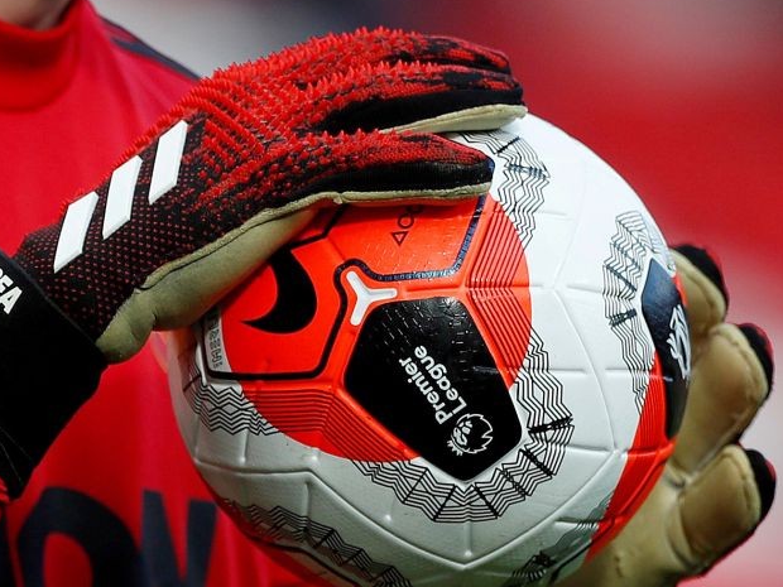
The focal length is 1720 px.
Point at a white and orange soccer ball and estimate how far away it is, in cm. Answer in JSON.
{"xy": [446, 381], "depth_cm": 71.3}
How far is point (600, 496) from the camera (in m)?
0.76
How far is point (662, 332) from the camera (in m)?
0.77
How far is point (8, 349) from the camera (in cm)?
70.7
